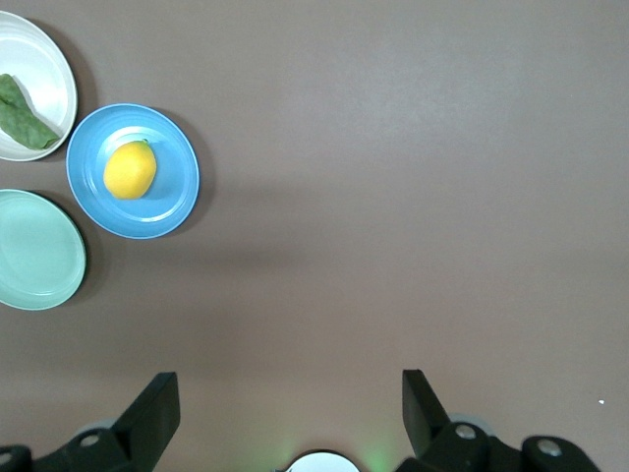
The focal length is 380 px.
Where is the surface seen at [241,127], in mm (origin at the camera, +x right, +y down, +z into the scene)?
(-114, -165, 570)

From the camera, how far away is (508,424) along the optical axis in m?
0.679

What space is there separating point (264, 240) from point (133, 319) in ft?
0.907

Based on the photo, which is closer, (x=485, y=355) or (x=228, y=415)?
(x=485, y=355)

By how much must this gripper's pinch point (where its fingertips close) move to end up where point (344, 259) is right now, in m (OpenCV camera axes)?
(0.055, -0.025, 0.451)

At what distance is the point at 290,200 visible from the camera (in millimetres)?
594

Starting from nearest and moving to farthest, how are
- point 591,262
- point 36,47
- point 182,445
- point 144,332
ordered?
point 36,47
point 591,262
point 144,332
point 182,445

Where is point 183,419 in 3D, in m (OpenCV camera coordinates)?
(-0.250, 0.339, 0.705)

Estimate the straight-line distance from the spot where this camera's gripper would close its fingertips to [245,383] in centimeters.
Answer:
56.6

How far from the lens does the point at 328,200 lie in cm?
59.2

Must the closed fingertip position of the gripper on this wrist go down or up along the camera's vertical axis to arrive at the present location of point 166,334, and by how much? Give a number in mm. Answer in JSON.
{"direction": "down", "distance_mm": 110}

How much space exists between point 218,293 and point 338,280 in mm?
202

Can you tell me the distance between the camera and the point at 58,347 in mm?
678

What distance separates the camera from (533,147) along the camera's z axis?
0.560 meters

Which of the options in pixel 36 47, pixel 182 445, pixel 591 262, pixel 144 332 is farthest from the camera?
pixel 182 445

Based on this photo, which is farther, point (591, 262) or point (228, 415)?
point (228, 415)

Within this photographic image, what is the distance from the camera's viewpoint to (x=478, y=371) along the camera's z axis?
655mm

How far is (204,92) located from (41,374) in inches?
23.28

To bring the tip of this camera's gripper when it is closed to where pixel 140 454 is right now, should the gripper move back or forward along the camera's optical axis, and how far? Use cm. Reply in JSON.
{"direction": "back", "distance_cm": 4.8}

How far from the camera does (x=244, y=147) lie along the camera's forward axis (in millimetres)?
577

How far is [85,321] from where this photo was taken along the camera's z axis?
0.662 m

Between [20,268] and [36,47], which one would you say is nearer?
[36,47]

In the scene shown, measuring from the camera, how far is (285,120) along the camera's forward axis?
565 mm

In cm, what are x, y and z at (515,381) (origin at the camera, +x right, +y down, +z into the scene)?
(34.6, 25.0, 65.7)

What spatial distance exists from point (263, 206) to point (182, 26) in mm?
282

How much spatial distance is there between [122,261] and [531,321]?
0.688 m

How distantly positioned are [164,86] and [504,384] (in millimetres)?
741
